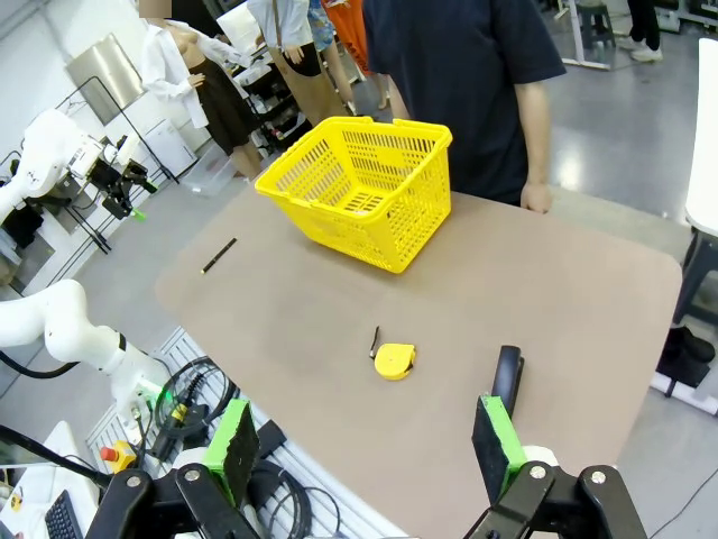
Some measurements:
Can I get the width of the small round yellow tape measure at (393, 362) (cm)?
6.2
Estimate the camera's range to the small round yellow tape measure at (393, 362). (in cm)
62.9
What's the range from the camera to the yellow basket (cm)?
97.0
